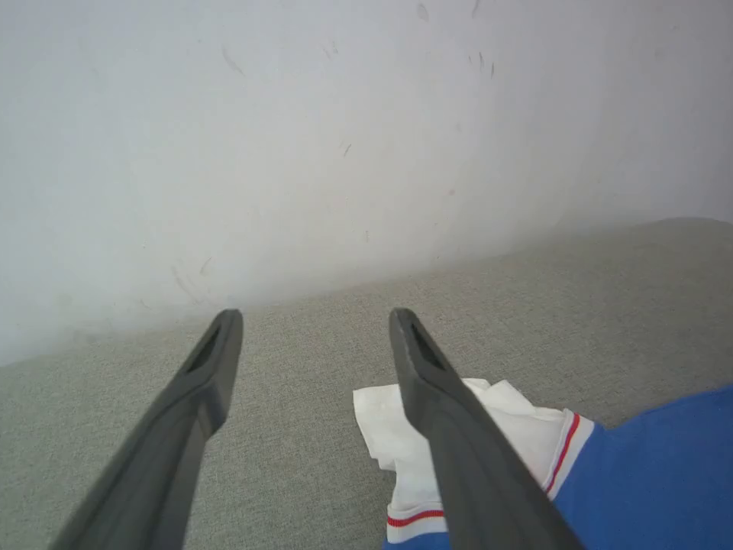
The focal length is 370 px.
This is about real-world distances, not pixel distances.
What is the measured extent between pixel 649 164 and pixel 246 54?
650 millimetres

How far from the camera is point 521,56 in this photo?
0.466 m

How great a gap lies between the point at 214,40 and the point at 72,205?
0.766ft

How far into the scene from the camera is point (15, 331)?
44.3cm

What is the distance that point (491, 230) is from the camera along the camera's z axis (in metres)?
0.617

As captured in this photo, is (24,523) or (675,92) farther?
(675,92)

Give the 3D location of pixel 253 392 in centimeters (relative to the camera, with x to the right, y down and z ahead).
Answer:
(-9.3, 9.7, 29.7)

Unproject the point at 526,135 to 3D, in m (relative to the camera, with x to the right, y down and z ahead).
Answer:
(0.217, -0.190, 0.535)

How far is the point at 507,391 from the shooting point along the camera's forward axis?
28.8cm

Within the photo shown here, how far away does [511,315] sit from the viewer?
368mm

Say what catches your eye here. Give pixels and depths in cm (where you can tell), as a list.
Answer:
- sleeve [515, 427]
- white wall [225, 114]: 38.8 cm

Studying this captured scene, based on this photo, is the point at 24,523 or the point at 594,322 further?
the point at 594,322

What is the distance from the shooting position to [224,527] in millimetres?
217

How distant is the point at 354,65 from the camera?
1.335 ft

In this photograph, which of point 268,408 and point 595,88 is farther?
point 595,88

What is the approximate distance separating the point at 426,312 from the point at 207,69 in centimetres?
32.1

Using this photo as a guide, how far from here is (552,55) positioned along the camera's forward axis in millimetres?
479

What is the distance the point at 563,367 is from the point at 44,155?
1.719ft
